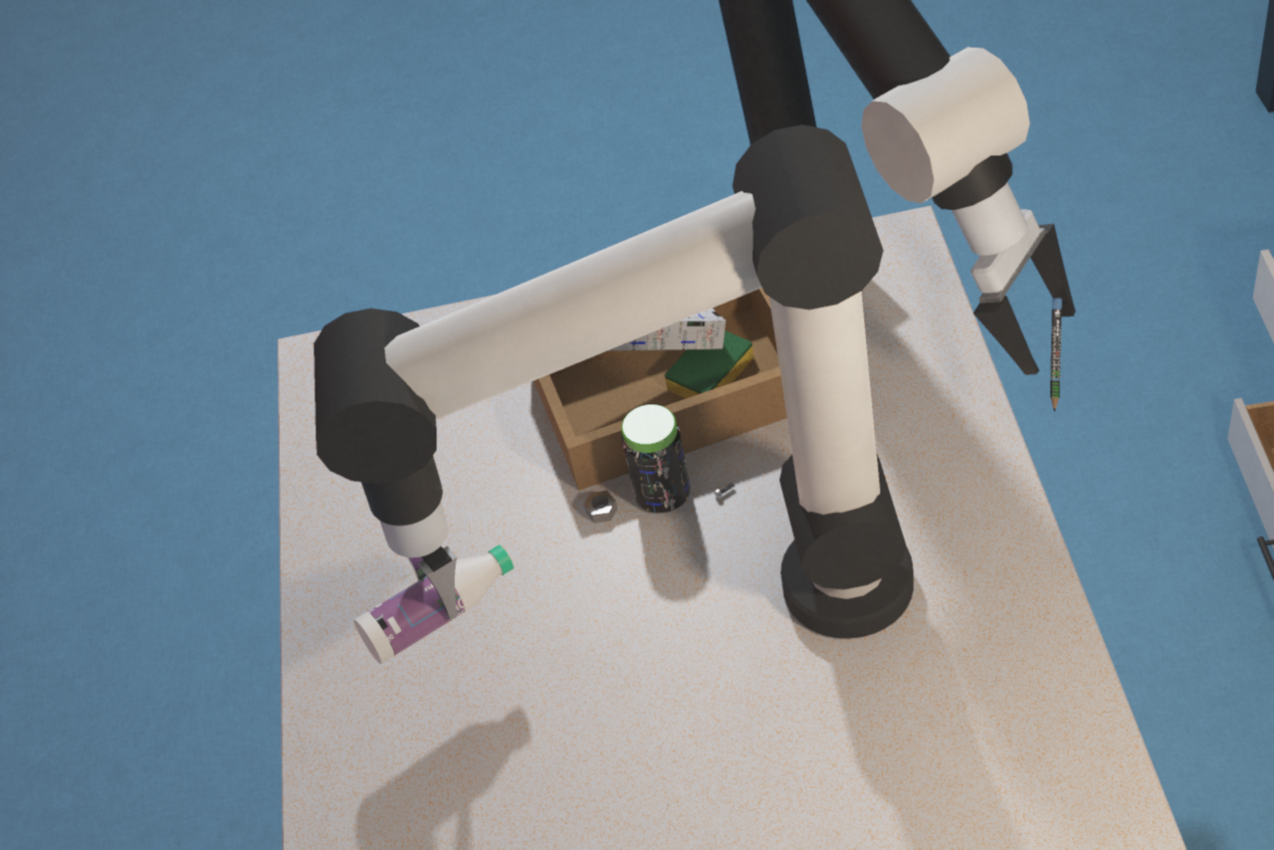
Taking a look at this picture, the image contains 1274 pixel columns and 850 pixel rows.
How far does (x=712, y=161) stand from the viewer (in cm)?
371.8

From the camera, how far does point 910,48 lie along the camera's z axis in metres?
1.665

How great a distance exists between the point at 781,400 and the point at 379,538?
49.2cm

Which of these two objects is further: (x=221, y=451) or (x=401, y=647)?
(x=221, y=451)

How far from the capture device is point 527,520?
2.028m

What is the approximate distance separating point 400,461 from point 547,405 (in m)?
0.514

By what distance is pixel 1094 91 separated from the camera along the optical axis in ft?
12.124

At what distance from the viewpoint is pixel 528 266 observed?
358.3 centimetres

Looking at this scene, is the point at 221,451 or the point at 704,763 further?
the point at 221,451

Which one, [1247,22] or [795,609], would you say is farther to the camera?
[1247,22]

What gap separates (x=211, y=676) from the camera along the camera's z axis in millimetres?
3012

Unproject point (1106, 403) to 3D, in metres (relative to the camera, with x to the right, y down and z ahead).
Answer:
(0.832, -0.038, 3.132)

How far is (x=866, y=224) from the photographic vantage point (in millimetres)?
1444

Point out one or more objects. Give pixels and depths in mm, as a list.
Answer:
- sponge (709,367): 2104 mm
- nut (597,501): 2022 mm

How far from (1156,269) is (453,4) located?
182.6cm

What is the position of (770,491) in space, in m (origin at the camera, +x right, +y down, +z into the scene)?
(0.152, 0.075, 2.006)

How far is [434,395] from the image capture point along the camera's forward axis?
154.3 centimetres

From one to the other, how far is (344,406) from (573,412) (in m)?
0.637
